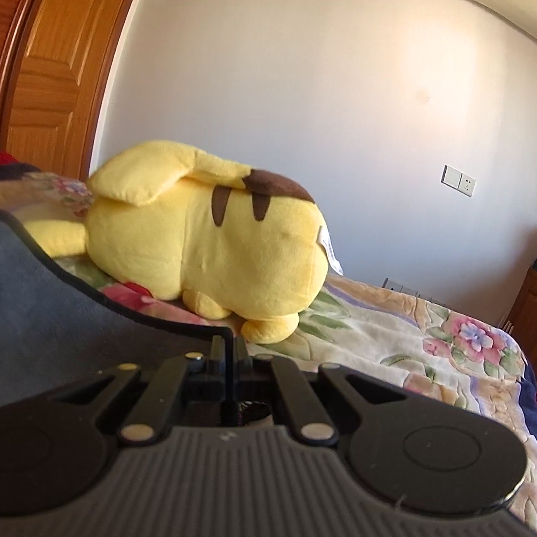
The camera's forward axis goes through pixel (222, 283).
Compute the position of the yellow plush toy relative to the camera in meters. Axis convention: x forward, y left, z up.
(0.399, 0.021, 0.050)
